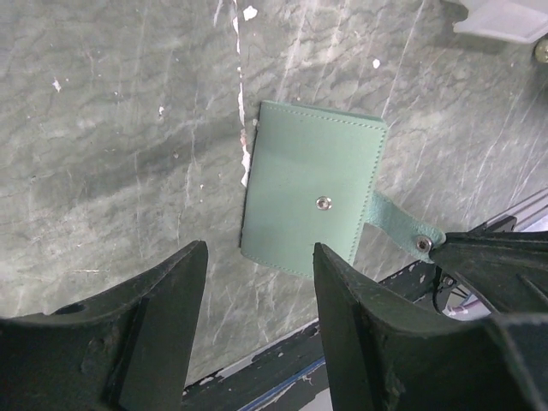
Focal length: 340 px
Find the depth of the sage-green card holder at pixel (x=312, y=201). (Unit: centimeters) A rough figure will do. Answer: 21 cm or so.
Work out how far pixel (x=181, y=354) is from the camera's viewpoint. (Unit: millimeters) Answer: It's 109 mm away.
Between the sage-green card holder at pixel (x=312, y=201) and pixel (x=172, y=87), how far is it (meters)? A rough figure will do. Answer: My estimate is 0.10 m.
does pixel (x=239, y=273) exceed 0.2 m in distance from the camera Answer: Yes.
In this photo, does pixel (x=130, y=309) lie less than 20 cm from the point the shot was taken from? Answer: Yes.
